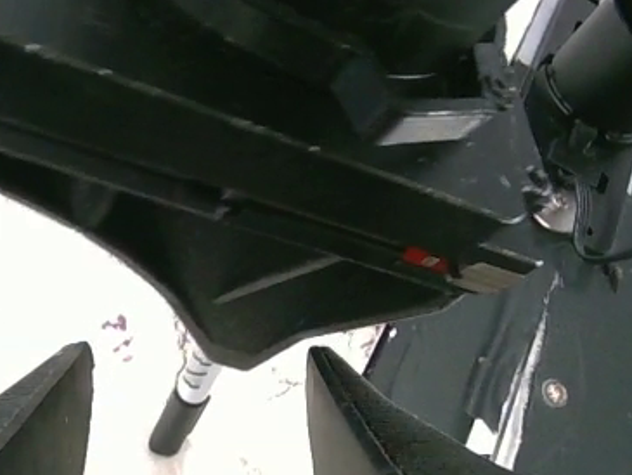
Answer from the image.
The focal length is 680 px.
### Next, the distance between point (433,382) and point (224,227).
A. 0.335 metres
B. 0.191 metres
B.

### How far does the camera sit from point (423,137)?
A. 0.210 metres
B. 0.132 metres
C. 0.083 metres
C.

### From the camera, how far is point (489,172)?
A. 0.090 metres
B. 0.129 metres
A.

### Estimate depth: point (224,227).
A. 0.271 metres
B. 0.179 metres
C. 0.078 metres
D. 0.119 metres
D.

